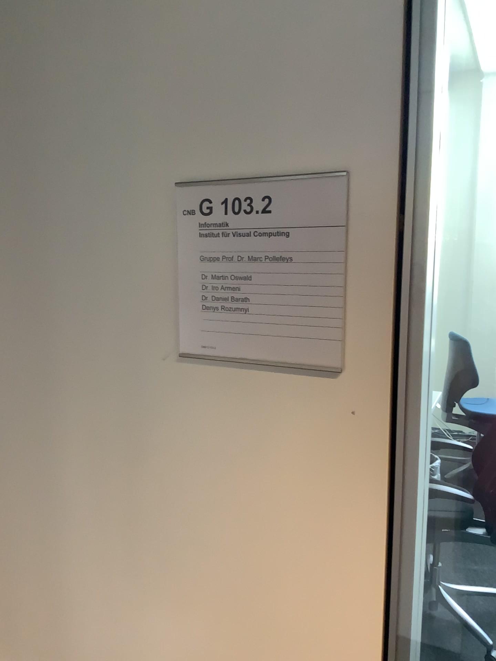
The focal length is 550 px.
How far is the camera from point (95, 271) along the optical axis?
0.75 m

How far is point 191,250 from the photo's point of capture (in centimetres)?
68

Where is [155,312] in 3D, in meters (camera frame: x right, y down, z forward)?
(-0.12, -0.01, 0.71)

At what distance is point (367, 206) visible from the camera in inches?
22.8

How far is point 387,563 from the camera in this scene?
62cm

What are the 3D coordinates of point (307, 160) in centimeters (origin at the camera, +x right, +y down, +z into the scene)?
(7, -18, 60)

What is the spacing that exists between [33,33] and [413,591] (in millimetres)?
852

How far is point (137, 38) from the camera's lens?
0.67 m

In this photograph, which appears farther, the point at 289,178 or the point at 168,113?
the point at 168,113

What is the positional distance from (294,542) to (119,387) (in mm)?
304

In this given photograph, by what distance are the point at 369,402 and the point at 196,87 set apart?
41 cm

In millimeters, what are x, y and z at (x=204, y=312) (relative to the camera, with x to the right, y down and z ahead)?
(-53, -13, 683)

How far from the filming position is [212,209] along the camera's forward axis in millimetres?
655

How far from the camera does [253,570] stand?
2.27ft

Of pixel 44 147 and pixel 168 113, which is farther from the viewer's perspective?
pixel 44 147

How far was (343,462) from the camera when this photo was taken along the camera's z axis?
62 cm

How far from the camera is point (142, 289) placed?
715mm

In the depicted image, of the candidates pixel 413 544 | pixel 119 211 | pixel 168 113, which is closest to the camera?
pixel 413 544

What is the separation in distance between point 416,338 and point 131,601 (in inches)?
21.9

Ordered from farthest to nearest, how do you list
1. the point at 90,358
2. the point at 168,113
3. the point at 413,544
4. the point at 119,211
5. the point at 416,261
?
the point at 90,358
the point at 119,211
the point at 168,113
the point at 413,544
the point at 416,261

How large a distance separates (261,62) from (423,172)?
8.5 inches

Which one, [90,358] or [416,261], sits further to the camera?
[90,358]

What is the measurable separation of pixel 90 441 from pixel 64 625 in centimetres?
32
